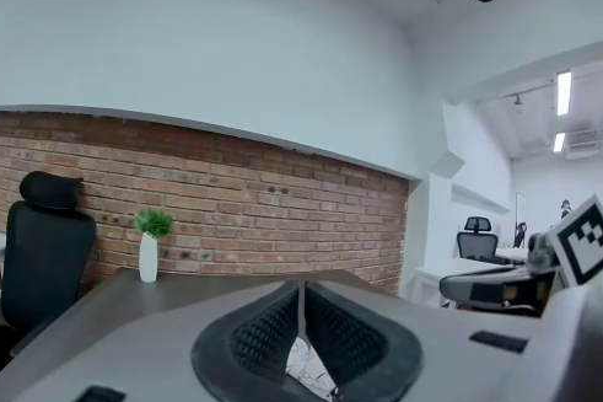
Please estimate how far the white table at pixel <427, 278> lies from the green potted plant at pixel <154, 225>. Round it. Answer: 156 cm
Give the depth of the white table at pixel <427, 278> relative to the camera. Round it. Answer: 104 cm
